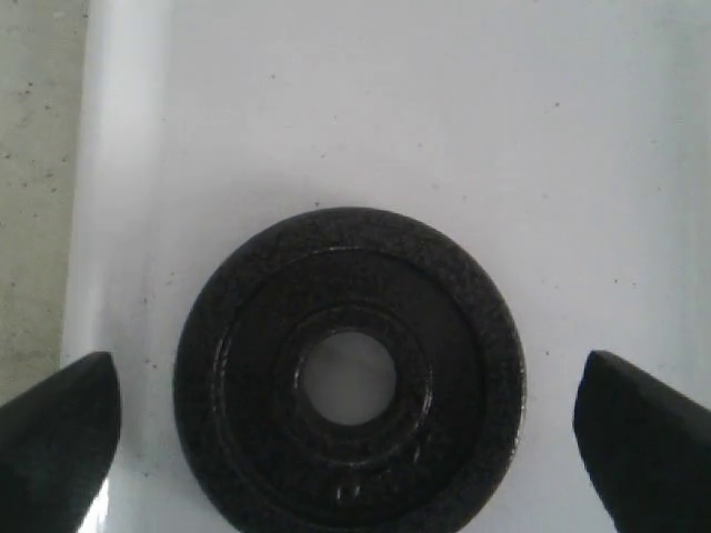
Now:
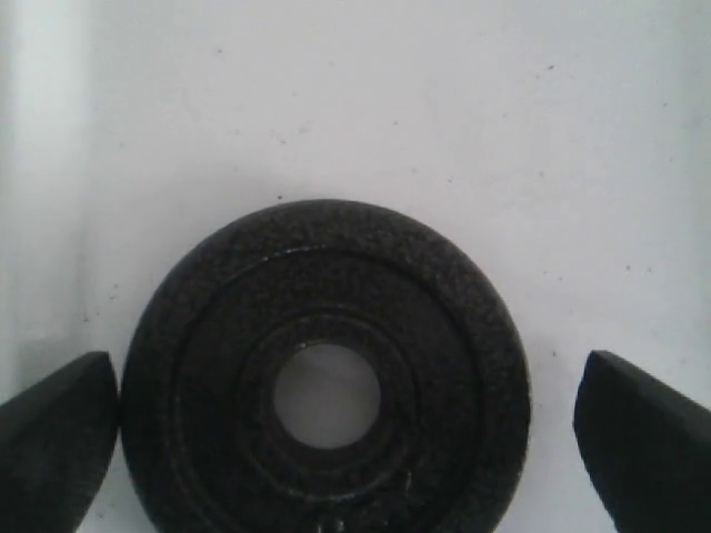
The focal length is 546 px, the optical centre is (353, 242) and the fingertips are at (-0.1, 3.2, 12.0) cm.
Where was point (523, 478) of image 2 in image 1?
[515, 456]
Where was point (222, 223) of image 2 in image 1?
[269, 223]
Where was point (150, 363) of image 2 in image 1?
[202, 341]
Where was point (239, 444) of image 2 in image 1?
[275, 414]
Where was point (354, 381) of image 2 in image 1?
[374, 366]
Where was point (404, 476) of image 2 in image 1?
[414, 449]
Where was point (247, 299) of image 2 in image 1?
[287, 289]
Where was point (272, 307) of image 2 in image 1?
[308, 297]
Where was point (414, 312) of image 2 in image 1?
[430, 308]
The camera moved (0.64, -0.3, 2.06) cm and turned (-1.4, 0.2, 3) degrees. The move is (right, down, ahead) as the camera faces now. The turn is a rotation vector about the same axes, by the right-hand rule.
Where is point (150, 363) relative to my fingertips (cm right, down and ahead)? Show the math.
In image 1: (202, 341)
Lens distortion: small
With the camera's turn undone = (202, 341) rotated by (1.4, -0.2, -3) degrees = (206, 335)
Shift in x = 206 - 150 = 56 px
Pixels from centre = 206 - 353 = -147 px
Depth = (focal length · move right - pixels from centre · move ahead) / shift = (546 · 0.64 - (-147) · 2.06) / 56 = (349.44 - (-302.82)) / 56 = 652.26 / 56 = 11.6 cm
Right of the camera = (x - centre x) · depth / focal length = (150 - 353) · 11.6 / 546 = -4.3 cm
Down from the camera = (y - centre y) · depth / focal length = (363 - 242) · 11.6 / 546 = 2.6 cm
From the fingertips = (right, down, depth) - fingertips = (-4.3, 2.6, 11.6) - (-0.1, 3.2, 12.0) = (-4.2, -0.6, -0.4) cm
Is that point where the fingertips would close? maybe
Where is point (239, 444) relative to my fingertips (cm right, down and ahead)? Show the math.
In image 1: (275, 414)
Lens distortion: small
With the camera's turn undone = (275, 414) rotated by (1.4, -0.2, -3) degrees = (282, 403)
Shift in x = 282 - 239 = 43 px
Pixels from centre = 282 - 353 = -71 px
Depth = (focal length · move right - pixels from centre · move ahead) / shift = (546 · 0.64 - (-71) · 2.06) / 43 = (349.44 - (-146.26)) / 43 = 495.7 / 43 = 11.5 cm
Right of the camera = (x - centre x) · depth / focal length = (239 - 353) · 11.5 / 546 = -2.4 cm
Down from the camera = (y - centre y) · depth / focal length = (444 - 242) · 11.5 / 546 = 4.3 cm
From the fingertips = (right, down, depth) - fingertips = (-2.4, 4.3, 11.5) - (-0.1, 3.2, 12.0) = (-2.3, 1.1, -0.5) cm
Is that point where the fingertips would close? maybe
